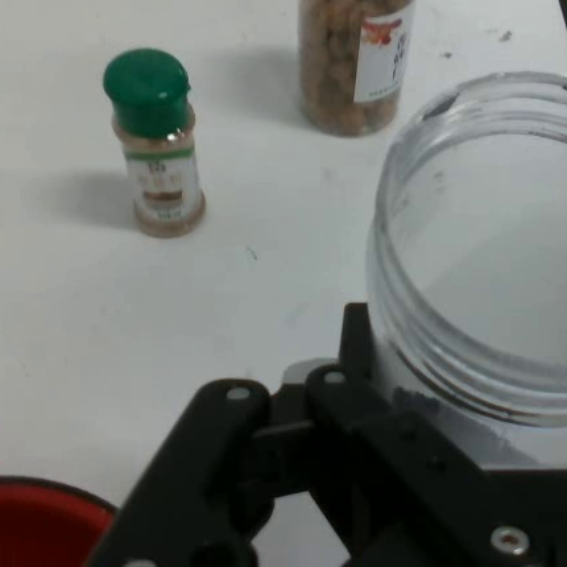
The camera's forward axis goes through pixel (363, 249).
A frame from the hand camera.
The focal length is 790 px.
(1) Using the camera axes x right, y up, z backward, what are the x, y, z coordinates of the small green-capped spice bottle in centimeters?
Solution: (-9.5, 7.3, -35.1)
